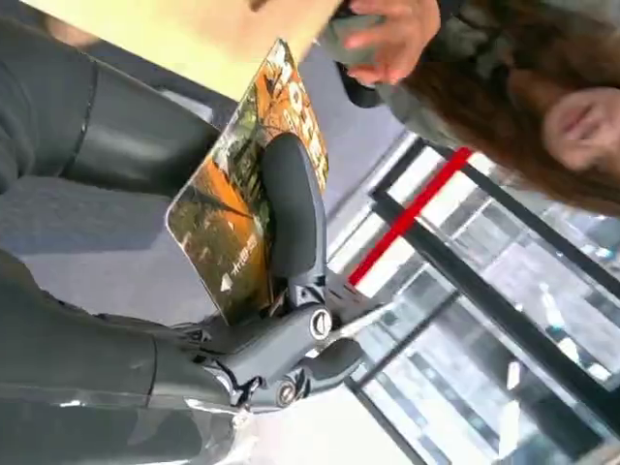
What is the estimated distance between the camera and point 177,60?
505 millimetres

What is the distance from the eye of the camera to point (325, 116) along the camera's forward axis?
264.2cm

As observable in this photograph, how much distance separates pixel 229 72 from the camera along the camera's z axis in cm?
58.0

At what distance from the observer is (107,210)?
1810 mm

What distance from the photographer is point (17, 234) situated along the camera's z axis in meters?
1.563

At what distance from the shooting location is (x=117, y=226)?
1.938 metres

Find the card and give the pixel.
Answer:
[240, 218]

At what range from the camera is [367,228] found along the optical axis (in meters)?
4.478

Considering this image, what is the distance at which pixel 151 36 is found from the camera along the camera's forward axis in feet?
1.508
